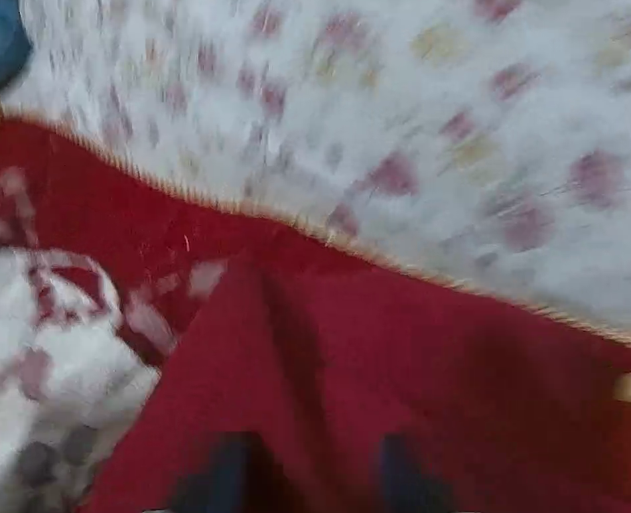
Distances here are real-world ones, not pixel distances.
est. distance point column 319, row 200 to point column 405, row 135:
7.6cm
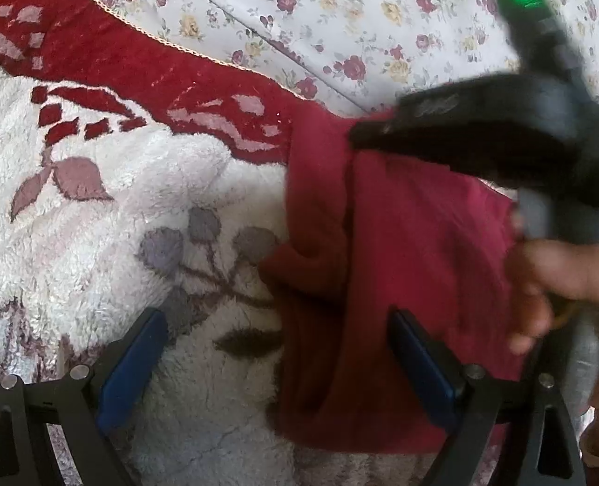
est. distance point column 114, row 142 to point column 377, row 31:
26.3cm
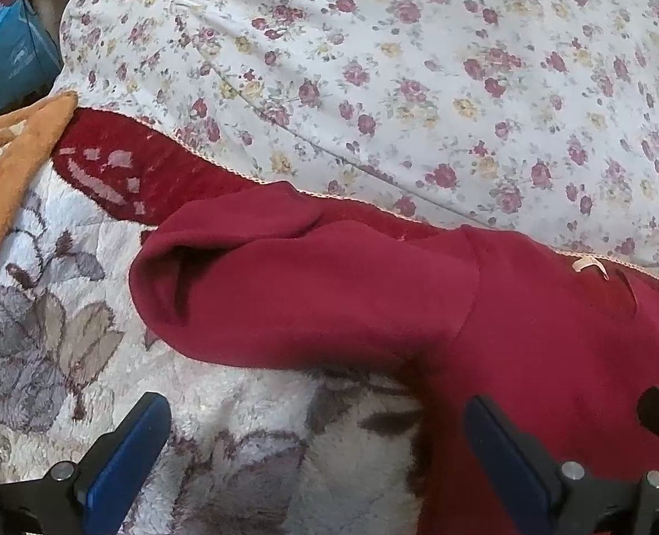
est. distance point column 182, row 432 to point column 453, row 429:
13.6cm
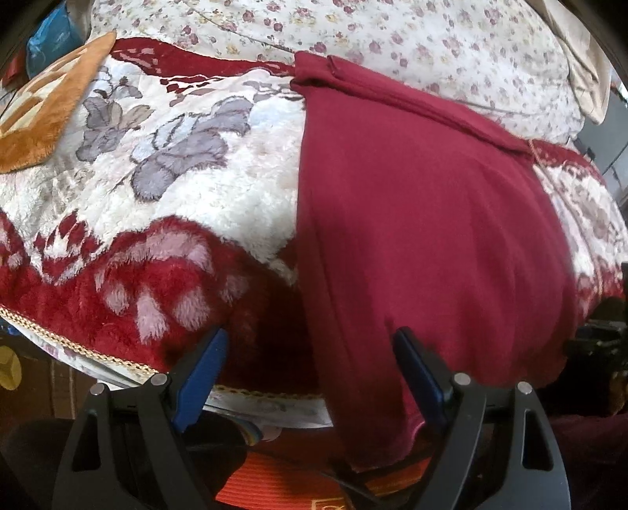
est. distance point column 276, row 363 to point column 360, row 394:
5.6cm
